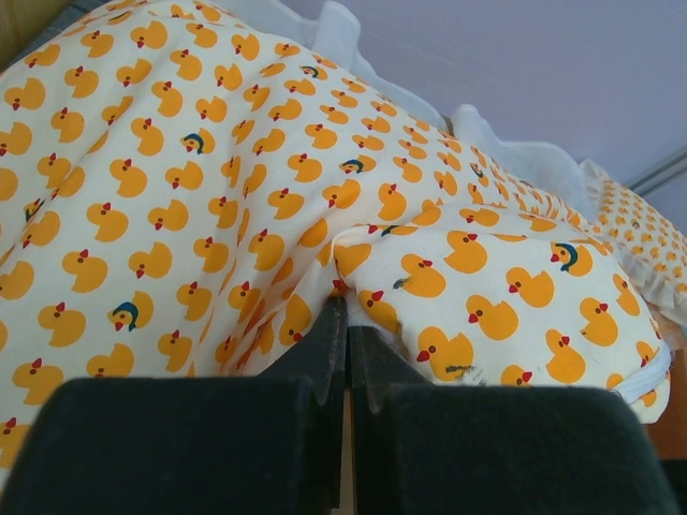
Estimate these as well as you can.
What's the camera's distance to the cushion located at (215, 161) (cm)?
23.4

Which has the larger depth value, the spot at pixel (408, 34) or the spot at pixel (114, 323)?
spot at pixel (408, 34)

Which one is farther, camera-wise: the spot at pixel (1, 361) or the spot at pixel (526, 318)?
spot at pixel (1, 361)

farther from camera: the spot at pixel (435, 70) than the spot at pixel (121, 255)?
Yes.

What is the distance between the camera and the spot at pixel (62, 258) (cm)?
19.2

